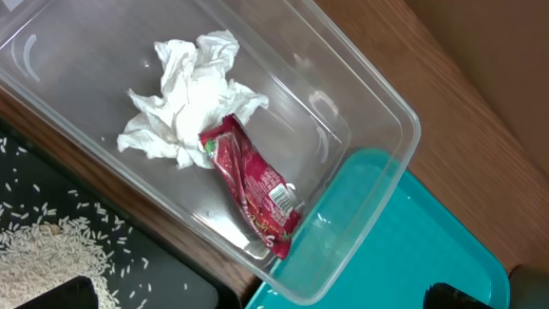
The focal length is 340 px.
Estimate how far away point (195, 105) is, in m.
0.27
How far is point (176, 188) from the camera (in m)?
0.31
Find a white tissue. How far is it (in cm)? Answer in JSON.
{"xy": [201, 98], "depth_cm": 27.5}
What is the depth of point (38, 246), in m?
0.27
